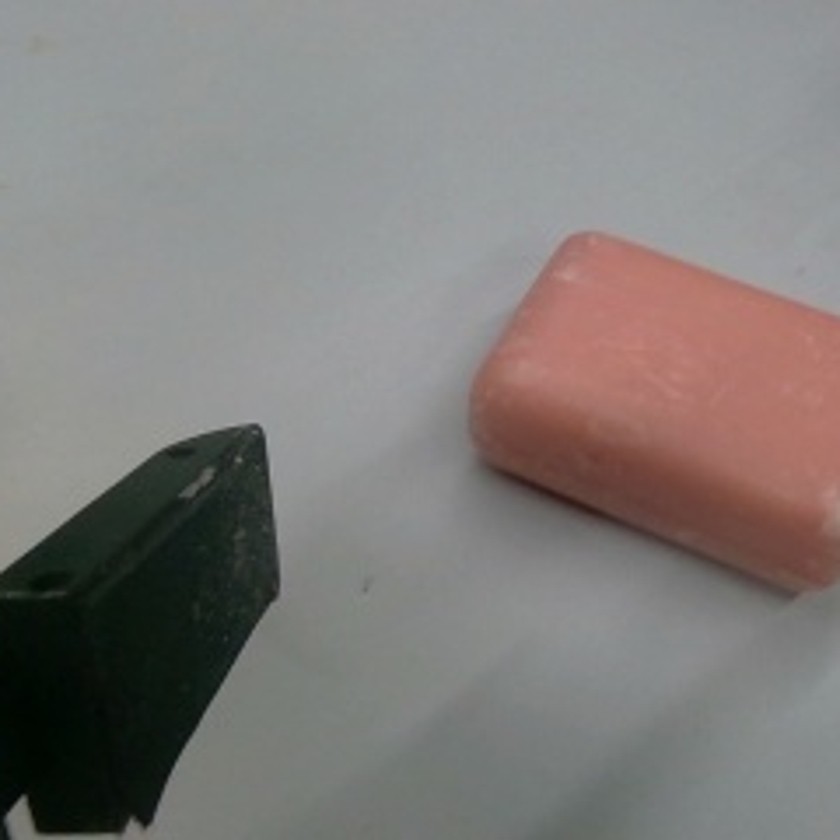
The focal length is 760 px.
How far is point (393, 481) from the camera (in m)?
0.16
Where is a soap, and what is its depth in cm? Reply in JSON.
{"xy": [691, 407], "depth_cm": 13.8}
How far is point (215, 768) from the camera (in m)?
0.12
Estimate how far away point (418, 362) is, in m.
0.18
